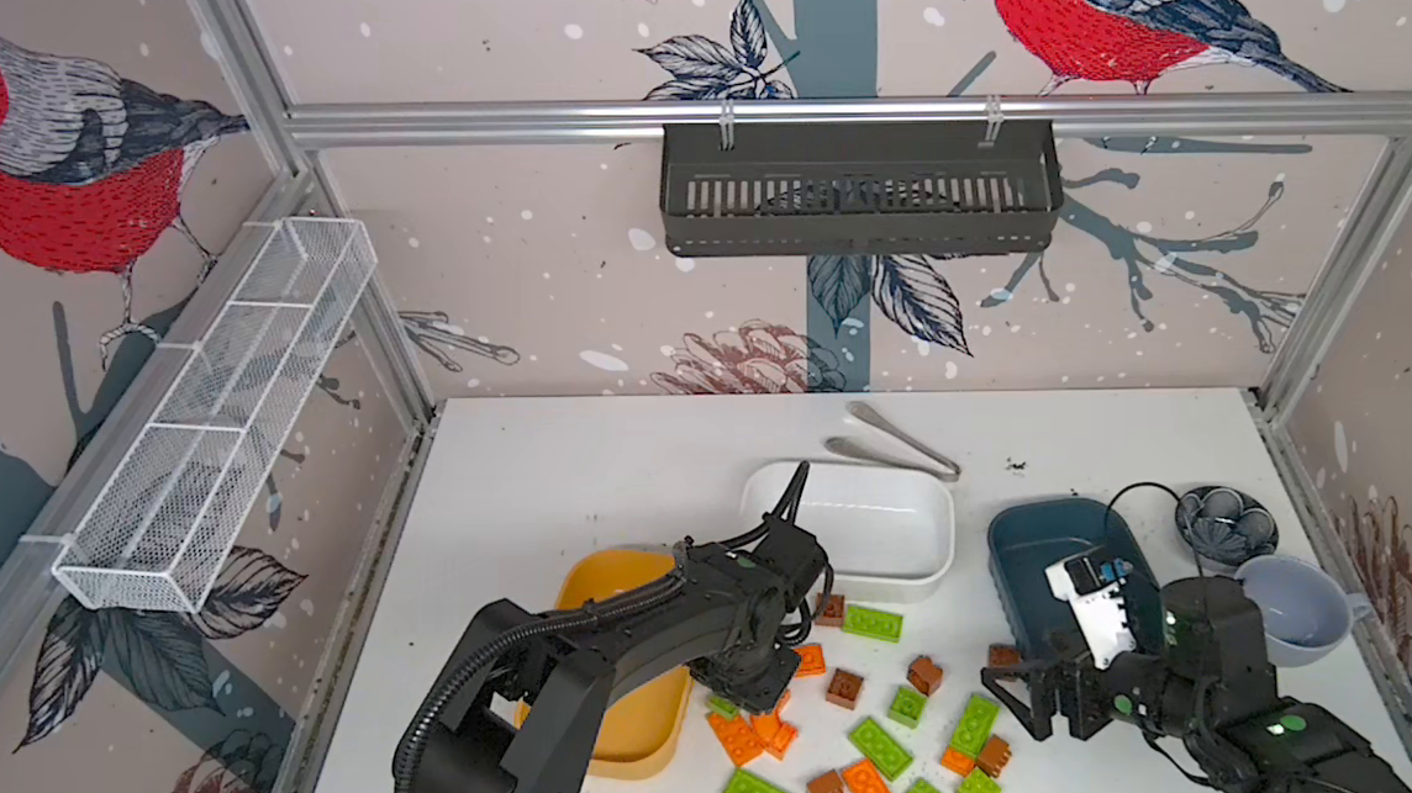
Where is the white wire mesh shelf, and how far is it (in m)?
(212, 412), 0.806 m
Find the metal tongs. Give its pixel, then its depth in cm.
(885, 440), 121.4 cm
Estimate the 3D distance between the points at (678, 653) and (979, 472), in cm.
63.9
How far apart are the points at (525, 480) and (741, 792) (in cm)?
51.5
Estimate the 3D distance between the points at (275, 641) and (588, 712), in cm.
64.5
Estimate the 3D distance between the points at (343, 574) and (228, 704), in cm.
25.5
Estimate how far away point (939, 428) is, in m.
1.218
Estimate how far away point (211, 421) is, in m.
0.801
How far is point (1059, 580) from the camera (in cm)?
75.0
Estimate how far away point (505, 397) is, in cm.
129.1
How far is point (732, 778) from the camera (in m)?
0.895
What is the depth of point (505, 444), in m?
1.223
